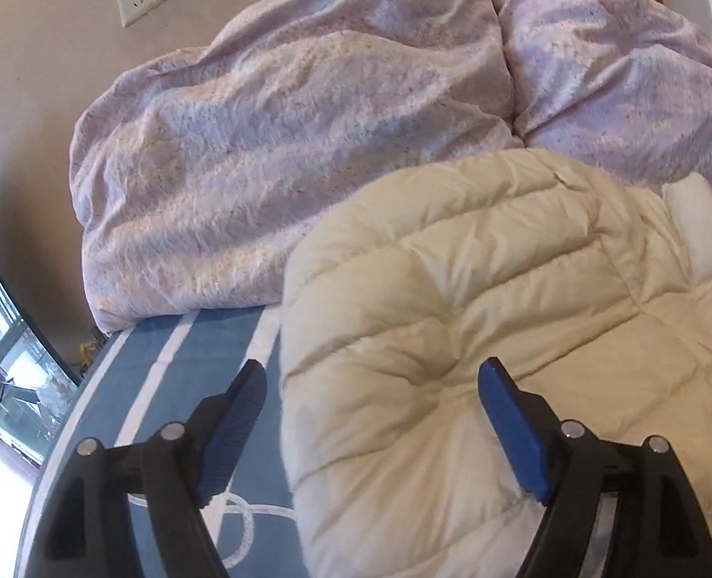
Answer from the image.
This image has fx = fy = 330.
Prompt: Is the distance from the camera to the spot at (x=288, y=143) smaller than the distance from the camera to point (x=519, y=442)? Return a boolean.
Response: False

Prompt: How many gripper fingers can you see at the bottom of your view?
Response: Two fingers

Prompt: How far are the cream quilted puffer jacket at (x=510, y=337) and point (x=519, y=404) from each other? Roughly is fine.
Response: My estimate is 0.05 meters.

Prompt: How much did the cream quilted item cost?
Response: I can't tell its price from what I can see.

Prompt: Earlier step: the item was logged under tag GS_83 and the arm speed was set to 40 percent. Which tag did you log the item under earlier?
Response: GS_83

Prompt: Guess how far the cream quilted puffer jacket at (x=510, y=337) is from the lens. Roughly is fine.
Response: 0.13 meters from the camera.

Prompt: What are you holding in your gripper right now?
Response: Nothing, it looks empty

